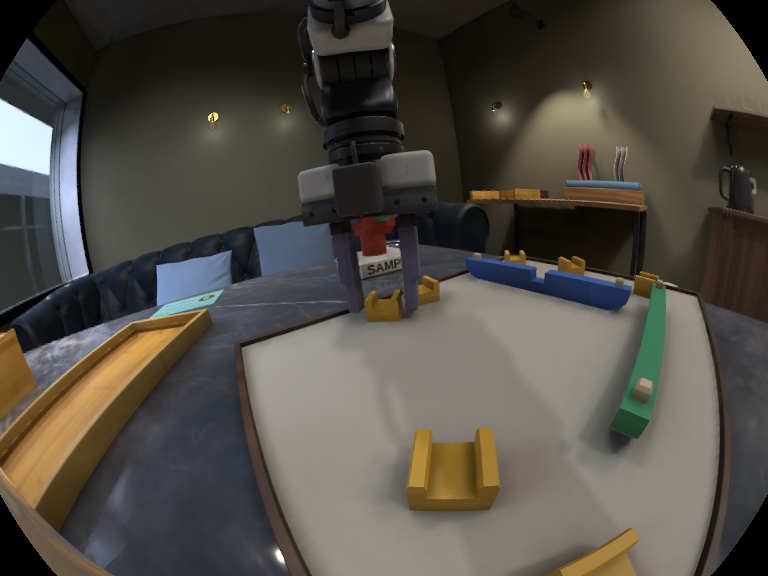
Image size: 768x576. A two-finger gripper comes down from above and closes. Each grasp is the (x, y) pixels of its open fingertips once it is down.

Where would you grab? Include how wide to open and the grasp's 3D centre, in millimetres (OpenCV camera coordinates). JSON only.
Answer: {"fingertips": [[383, 475], [518, 473]], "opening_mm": 53, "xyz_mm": [25, 72, 79]}

